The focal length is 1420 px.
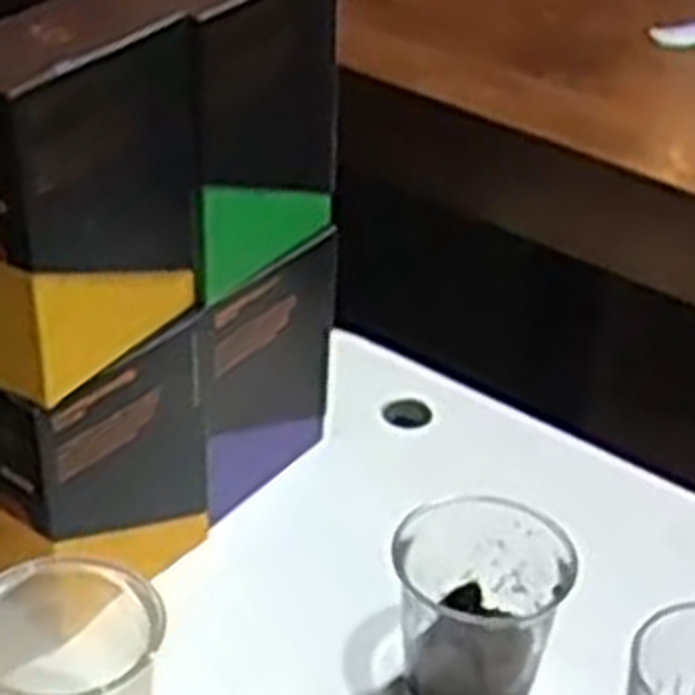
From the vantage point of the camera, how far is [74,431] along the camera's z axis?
0.715 metres

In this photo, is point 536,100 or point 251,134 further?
point 536,100

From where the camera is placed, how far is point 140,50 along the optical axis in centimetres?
65.5

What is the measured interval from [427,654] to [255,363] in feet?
0.670

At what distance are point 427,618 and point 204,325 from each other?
0.654 feet

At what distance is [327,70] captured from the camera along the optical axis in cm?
78.2

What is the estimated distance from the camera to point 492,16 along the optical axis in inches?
46.62

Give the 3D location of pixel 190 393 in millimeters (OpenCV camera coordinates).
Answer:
(-87, 26, 791)

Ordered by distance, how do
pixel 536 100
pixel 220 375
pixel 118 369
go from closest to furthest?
pixel 118 369
pixel 220 375
pixel 536 100

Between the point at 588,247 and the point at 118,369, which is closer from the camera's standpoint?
the point at 118,369

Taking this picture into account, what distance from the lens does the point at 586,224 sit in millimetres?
994

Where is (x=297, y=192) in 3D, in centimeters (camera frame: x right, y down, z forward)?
(-2.8, -8.8, 81.5)

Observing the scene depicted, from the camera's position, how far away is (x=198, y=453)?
81.0cm

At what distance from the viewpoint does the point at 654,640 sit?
662 millimetres

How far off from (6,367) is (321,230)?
0.765 feet

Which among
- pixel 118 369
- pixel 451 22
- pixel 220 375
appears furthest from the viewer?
pixel 451 22

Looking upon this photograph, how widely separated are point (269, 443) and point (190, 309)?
140mm

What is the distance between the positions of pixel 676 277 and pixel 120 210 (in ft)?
1.399

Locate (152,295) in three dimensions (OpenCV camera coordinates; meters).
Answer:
(-0.100, -0.026, 0.737)

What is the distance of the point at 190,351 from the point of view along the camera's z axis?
776mm

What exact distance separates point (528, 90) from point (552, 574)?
0.408m

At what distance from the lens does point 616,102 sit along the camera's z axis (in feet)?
3.382

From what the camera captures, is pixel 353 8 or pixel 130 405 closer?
pixel 130 405
